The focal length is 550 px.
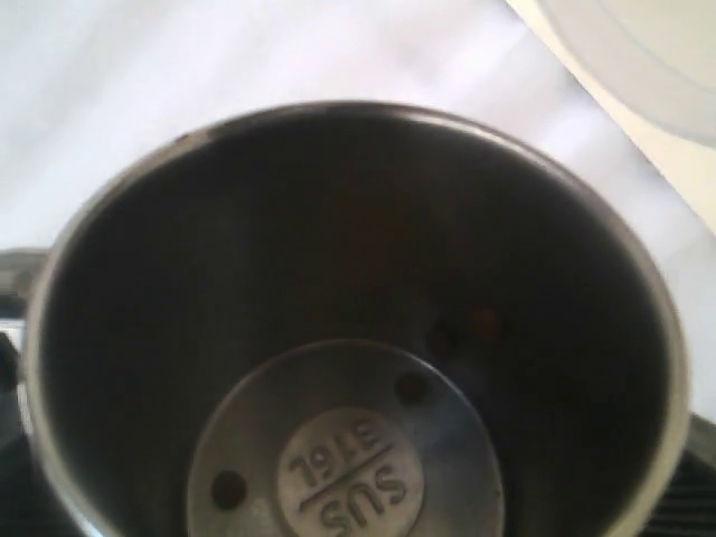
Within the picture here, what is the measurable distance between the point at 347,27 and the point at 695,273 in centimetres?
42.4

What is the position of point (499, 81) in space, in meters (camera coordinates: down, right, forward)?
(-0.162, 0.143, 0.552)

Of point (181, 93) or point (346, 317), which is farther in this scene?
point (181, 93)

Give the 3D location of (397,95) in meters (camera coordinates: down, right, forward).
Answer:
(-0.150, 0.042, 0.559)

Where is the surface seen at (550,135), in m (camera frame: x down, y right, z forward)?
(-0.107, 0.194, 0.551)

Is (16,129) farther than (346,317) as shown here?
Yes

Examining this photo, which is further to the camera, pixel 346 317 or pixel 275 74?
pixel 275 74

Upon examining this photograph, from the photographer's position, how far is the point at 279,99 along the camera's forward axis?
0.565m

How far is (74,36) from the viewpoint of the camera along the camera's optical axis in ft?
1.878

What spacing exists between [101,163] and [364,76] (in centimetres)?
28.6

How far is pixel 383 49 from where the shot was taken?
21.97 inches

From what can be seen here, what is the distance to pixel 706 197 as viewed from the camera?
529 millimetres

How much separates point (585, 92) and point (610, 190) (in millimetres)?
100

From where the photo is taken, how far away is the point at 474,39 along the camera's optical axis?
1.814ft

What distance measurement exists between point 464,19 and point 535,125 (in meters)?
0.127

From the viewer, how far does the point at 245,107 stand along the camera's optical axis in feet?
1.863

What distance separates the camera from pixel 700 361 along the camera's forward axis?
553 millimetres

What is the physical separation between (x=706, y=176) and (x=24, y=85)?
2.187ft

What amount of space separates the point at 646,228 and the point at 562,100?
0.499ft

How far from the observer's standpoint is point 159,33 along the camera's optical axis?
22.44 inches

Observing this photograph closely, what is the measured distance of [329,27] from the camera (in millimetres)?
560
